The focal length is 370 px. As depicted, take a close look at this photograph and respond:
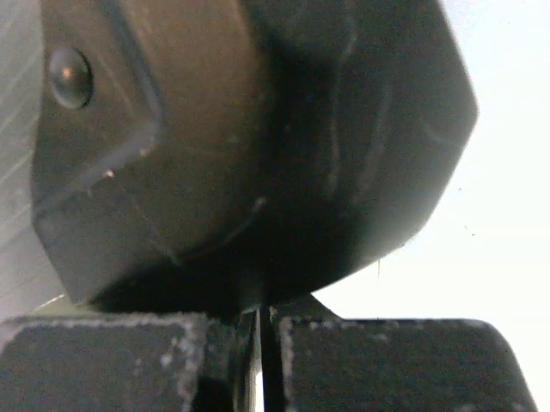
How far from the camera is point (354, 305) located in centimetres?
14.1

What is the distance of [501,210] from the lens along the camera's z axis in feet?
0.372

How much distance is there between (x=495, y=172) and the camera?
0.366ft

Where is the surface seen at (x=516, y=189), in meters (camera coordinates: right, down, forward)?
(0.071, -0.005, 0.110)

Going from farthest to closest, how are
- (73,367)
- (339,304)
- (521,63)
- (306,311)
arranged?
(339,304)
(521,63)
(306,311)
(73,367)

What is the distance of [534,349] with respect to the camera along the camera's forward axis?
0.119 metres

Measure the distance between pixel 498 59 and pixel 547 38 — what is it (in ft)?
0.037

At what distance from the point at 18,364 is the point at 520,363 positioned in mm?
142

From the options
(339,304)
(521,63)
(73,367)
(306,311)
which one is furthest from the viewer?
(339,304)

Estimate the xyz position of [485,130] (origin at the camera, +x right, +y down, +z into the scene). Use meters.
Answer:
(0.062, -0.022, 0.110)

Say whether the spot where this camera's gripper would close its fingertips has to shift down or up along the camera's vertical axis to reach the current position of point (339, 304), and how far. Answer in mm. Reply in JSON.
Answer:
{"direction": "down", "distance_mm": 20}

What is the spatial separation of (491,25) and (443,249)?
0.220ft

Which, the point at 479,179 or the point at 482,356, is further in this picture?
the point at 479,179

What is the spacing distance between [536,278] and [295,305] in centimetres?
8.1

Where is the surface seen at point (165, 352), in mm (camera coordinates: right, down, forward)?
(-10, 13, 32)

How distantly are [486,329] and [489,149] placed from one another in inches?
3.61

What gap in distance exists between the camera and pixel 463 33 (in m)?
0.105

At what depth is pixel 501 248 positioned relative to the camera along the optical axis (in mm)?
116

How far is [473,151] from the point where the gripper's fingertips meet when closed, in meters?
0.083

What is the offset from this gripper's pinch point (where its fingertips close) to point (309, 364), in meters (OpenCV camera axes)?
(0.010, -0.004, -0.117)

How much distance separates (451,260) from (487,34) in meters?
0.068

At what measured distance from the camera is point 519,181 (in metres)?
0.110

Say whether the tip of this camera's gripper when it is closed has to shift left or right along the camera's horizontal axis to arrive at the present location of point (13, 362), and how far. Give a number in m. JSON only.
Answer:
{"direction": "left", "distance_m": 0.016}

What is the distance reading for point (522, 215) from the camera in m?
0.112

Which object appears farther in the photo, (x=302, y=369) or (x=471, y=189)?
(x=471, y=189)

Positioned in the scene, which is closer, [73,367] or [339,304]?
[73,367]

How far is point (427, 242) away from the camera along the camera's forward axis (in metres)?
0.124
